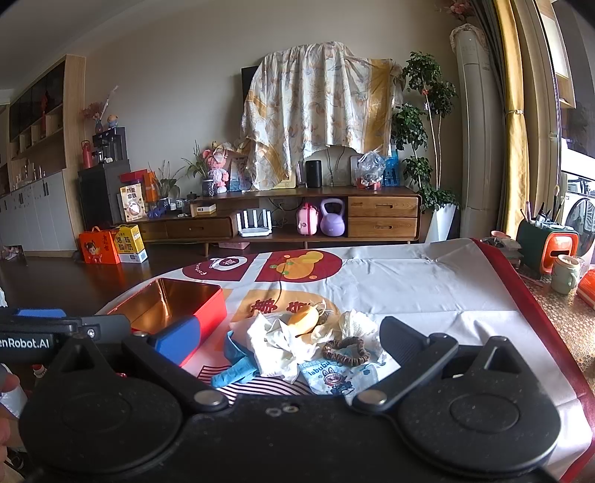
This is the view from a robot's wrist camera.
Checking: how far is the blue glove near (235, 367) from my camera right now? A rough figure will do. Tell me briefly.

Somewhere near 371 millimeters.

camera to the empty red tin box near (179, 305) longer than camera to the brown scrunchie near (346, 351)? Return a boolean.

True

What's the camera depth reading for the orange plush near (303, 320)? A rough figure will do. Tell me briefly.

I'd estimate 446 millimeters.

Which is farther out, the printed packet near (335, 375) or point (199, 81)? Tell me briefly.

Point (199, 81) is more distant.

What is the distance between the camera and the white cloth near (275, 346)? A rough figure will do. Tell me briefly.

Looks like 403 millimeters.

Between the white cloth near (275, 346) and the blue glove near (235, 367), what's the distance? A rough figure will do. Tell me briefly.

Around 69 millimeters, point to point.

